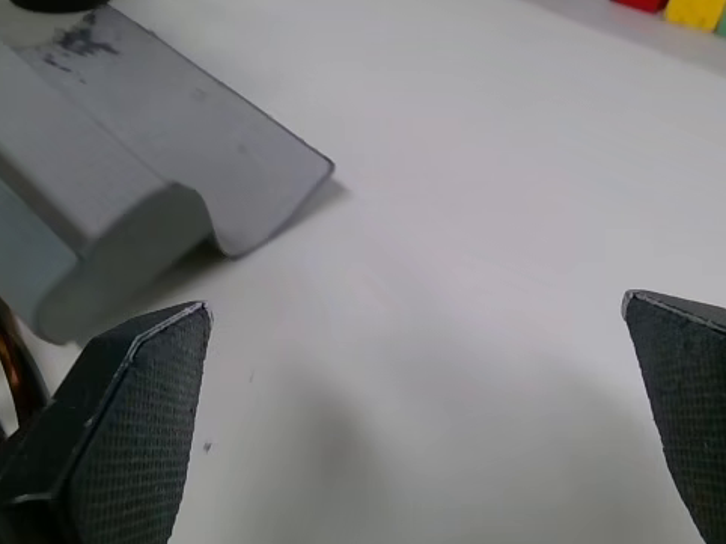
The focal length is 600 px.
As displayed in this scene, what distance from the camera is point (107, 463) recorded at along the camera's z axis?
6.4 cm

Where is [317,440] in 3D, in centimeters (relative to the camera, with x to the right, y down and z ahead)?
(-1.2, 4.4, 15.5)

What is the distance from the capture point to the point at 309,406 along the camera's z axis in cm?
16.3

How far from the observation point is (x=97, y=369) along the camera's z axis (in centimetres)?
7.0

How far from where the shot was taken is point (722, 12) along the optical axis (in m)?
0.442

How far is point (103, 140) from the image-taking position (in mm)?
192

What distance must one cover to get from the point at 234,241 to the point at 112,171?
4.9 cm

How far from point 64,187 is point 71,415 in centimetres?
13.8

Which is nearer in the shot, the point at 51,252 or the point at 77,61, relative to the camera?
the point at 51,252

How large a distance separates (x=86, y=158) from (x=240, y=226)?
0.187 ft

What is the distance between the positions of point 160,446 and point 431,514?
8.4 cm

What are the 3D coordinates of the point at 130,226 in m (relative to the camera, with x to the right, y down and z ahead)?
(-0.067, -0.013, 0.172)

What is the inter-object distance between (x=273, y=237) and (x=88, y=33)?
18.0 centimetres

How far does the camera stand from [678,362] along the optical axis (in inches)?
3.34

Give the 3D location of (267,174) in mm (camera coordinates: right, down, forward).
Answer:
(-38, -40, 241)

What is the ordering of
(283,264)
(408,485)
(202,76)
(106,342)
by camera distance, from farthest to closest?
(202,76), (283,264), (408,485), (106,342)

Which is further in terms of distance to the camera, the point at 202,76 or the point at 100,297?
the point at 202,76

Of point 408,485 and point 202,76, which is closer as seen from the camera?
point 408,485

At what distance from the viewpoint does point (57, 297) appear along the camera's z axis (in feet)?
0.539

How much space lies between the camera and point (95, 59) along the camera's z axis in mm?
293

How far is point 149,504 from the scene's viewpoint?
0.073 m

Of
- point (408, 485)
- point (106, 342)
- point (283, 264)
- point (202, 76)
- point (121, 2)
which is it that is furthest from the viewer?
point (121, 2)

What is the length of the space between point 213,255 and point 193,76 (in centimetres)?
11.4
